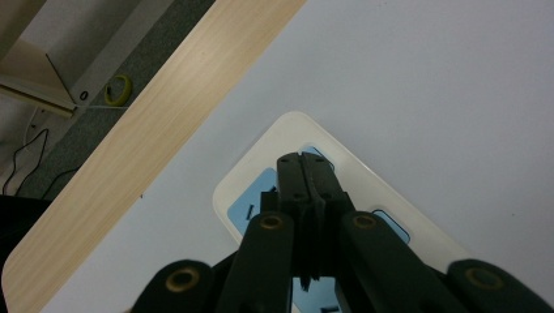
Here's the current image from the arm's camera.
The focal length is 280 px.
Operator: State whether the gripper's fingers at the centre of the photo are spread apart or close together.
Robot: Close together
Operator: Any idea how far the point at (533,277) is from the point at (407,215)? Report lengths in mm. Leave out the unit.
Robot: 61
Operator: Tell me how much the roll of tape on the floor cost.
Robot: The photo can't show what the tape cost.
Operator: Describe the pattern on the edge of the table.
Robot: Light wood grain
